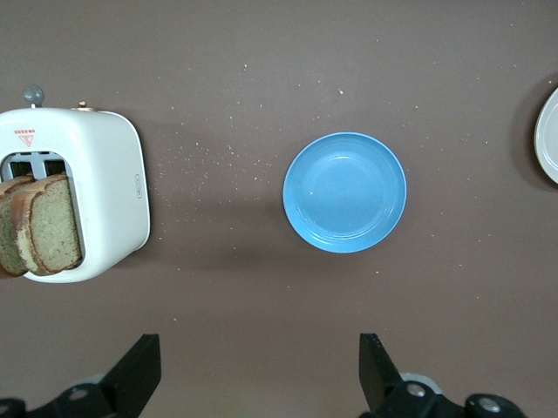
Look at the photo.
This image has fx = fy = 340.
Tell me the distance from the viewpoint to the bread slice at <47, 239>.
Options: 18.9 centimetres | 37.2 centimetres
37.2 centimetres

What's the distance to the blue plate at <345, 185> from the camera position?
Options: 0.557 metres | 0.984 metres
0.557 metres

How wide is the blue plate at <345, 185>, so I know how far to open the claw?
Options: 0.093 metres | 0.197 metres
0.197 metres

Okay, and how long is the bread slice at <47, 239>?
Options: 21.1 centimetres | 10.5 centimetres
10.5 centimetres

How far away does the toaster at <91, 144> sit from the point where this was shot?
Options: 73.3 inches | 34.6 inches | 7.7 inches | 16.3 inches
16.3 inches

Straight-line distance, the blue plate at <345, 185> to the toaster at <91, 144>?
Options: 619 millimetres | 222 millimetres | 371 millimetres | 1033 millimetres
371 millimetres

